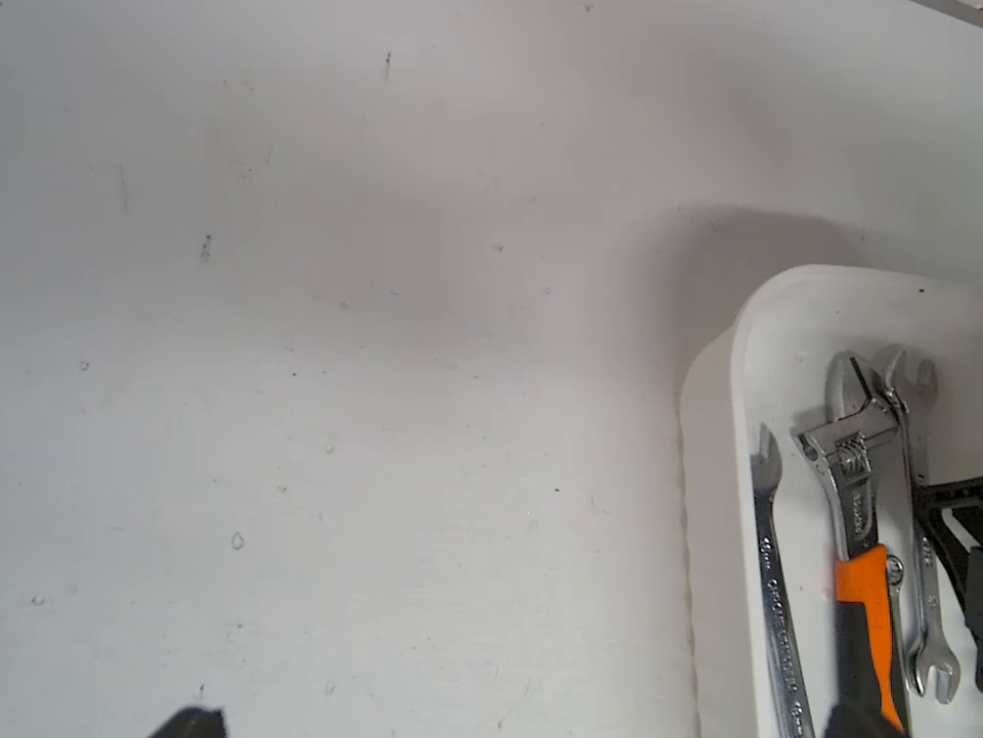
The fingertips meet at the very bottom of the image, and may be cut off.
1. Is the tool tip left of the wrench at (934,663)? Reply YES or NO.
YES
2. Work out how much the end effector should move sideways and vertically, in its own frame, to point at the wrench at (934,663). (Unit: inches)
7.1 inches to the right, 6.2 inches down
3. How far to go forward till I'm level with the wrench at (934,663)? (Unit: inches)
~5.6 inches
